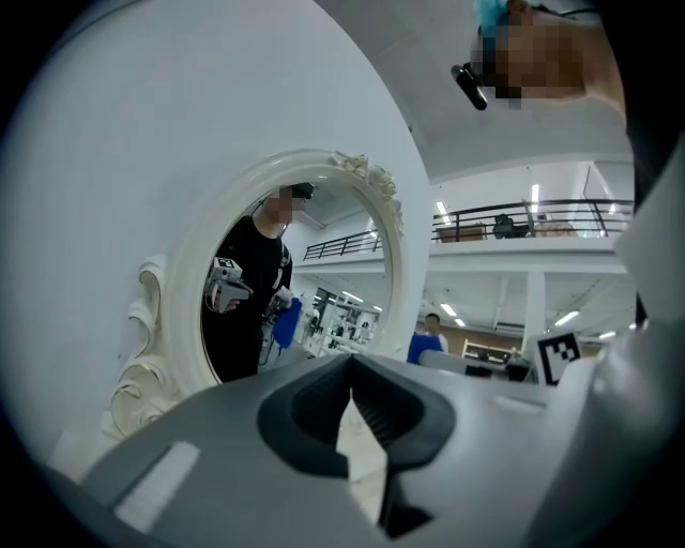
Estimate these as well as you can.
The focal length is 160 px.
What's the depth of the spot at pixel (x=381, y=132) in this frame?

482 mm

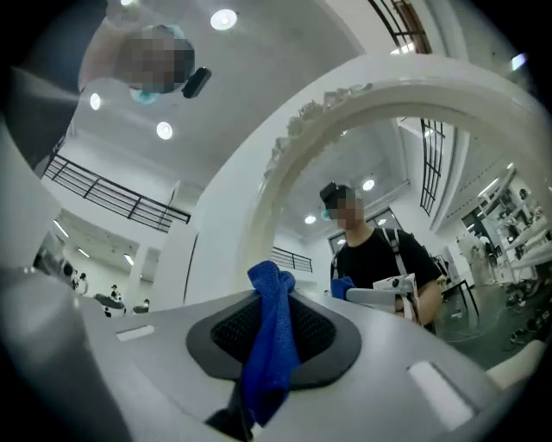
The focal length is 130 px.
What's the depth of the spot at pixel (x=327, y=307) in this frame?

72 mm

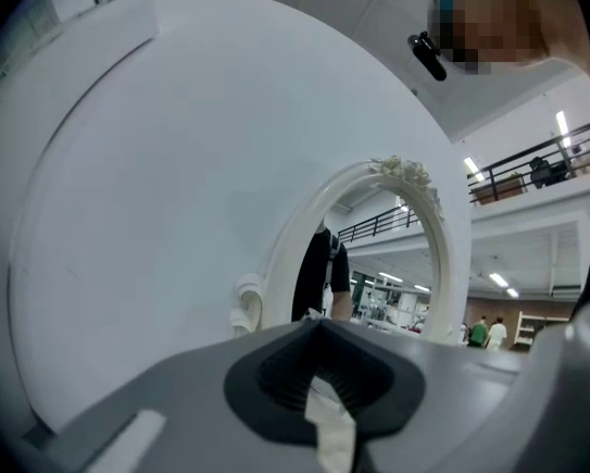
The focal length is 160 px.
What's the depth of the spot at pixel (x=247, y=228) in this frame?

295 mm

